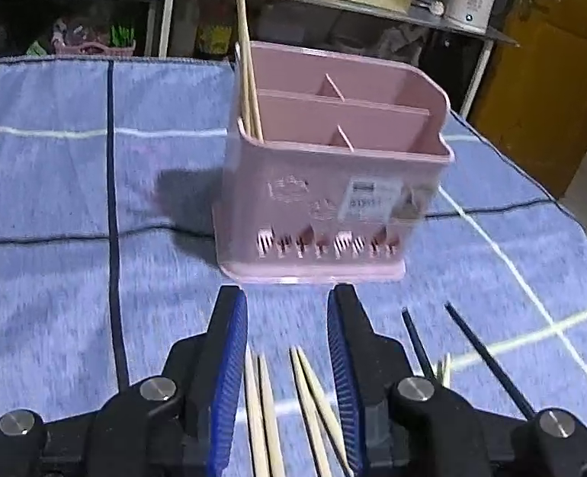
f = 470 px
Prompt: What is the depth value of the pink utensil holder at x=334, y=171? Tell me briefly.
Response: Somewhere near 285 millimeters.

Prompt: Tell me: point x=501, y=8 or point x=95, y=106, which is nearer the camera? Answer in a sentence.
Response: The closer one is point x=95, y=106.

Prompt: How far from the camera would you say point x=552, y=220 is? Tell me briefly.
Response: Maybe 478 millimeters.

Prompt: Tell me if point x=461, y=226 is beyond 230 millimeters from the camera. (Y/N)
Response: Y

